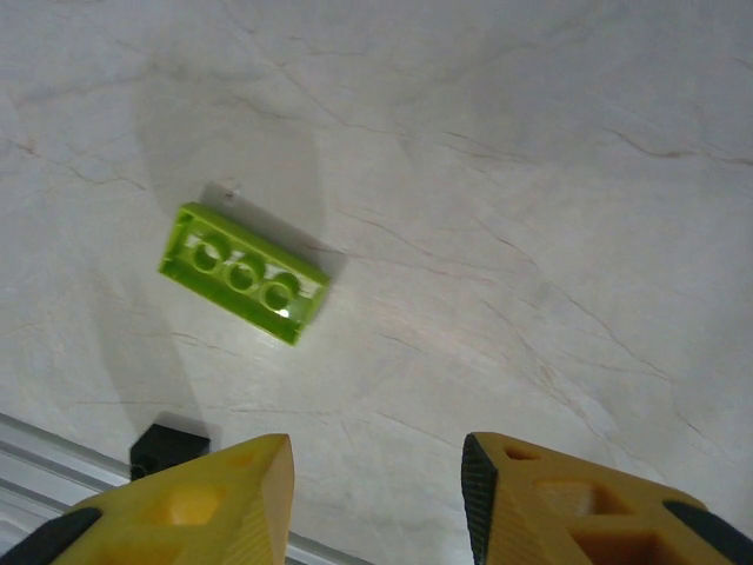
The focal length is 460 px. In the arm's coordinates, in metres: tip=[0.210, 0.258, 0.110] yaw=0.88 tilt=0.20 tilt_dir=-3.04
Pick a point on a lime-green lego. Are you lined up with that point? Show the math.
Lime-green lego: pixel (215, 258)
Spot straight below the gripper: (411, 294)
Offset right in the picture ≈ -0.078 m
Offset up in the picture ≈ 0.015 m
Picture right, in the arm's axes = (cos(yaw), sin(yaw)) = (cos(0.88), sin(0.88)) = (0.637, 0.771)
Picture up, in the arm's axes = (-sin(yaw), cos(yaw)) = (-0.771, 0.637)
Move = offset right × picture right + offset up × picture up = -0.078 × (0.637, 0.771) + 0.015 × (-0.771, 0.637) = (-0.061, -0.051) m
Target = tip + move = (0.210, 0.258) + (-0.061, -0.051) = (0.149, 0.207) m
Length of the move = √((-0.061)² + (-0.051)²) = 0.080 m
Lined up (within 0.02 m)? 0.080 ≥ 0.02, so no
